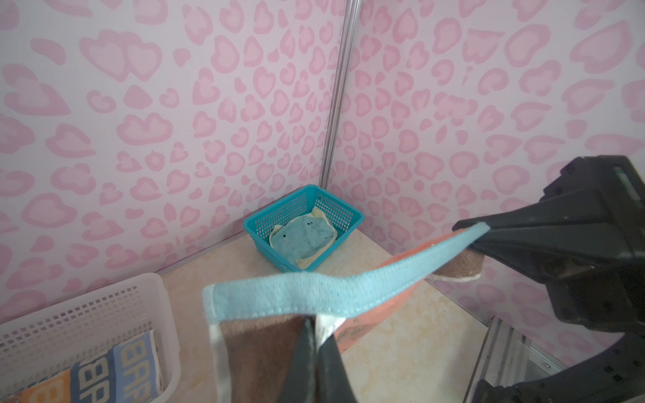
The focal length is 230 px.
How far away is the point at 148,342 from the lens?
46.6 cm

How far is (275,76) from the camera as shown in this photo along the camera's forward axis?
644 mm

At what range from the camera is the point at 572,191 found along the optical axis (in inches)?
6.38

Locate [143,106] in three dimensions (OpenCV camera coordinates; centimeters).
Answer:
(-35.9, -18.4, 47.3)

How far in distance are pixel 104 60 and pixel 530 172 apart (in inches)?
36.04

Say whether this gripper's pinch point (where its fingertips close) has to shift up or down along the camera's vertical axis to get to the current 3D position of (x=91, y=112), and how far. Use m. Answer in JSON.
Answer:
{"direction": "up", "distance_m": 0.206}

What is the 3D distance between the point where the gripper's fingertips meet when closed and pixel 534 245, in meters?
0.156

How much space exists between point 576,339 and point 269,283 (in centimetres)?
86.9

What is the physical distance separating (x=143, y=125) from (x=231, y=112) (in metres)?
0.201

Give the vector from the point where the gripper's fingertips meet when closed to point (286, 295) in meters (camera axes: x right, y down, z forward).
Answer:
(-0.010, -0.016, -0.006)

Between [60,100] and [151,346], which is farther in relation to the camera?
[151,346]

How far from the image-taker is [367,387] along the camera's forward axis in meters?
0.497

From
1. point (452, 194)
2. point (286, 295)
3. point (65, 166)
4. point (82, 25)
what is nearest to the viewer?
point (286, 295)

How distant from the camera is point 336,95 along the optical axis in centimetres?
82.1

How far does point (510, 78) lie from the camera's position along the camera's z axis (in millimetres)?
508

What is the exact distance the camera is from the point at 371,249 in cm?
82.4

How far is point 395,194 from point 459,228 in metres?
0.661

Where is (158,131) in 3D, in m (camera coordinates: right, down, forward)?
(-0.354, -0.146, 0.511)

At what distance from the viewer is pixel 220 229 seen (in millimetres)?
759

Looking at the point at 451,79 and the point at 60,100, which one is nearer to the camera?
the point at 60,100

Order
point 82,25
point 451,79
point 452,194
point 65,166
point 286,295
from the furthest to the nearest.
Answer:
point 452,194
point 451,79
point 65,166
point 82,25
point 286,295

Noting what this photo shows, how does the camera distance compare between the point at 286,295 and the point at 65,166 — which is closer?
the point at 286,295

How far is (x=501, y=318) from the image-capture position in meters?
0.672

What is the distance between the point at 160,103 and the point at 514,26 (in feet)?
2.546

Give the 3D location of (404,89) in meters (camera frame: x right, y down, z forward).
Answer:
(0.270, -0.310, 0.676)

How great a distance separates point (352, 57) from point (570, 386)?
86.9cm

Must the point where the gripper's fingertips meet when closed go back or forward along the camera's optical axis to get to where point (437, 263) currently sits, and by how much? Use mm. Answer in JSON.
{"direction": "forward", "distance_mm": 31}
